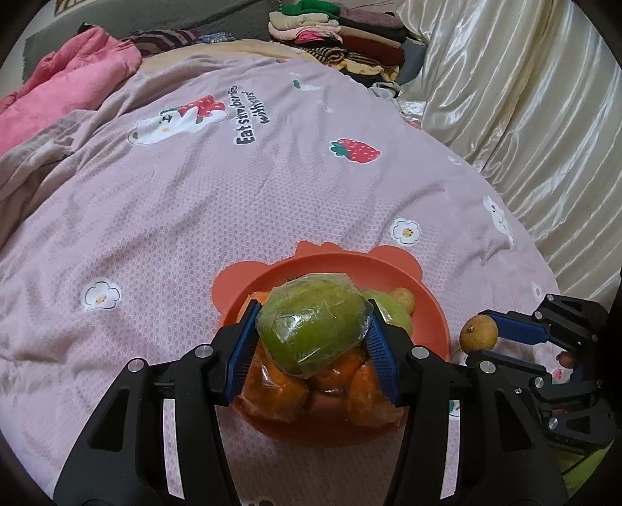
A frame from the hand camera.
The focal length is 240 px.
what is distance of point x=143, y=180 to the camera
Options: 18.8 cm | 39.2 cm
18.8 cm
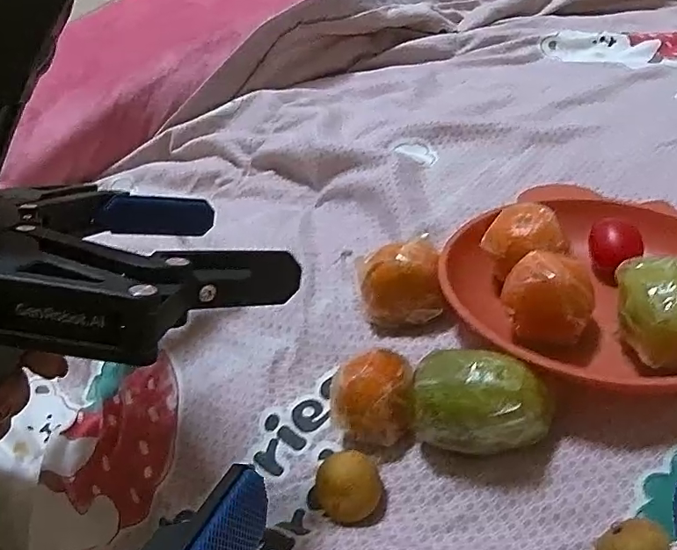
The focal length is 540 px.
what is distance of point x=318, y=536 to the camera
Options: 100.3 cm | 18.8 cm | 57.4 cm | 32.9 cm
18.8 cm
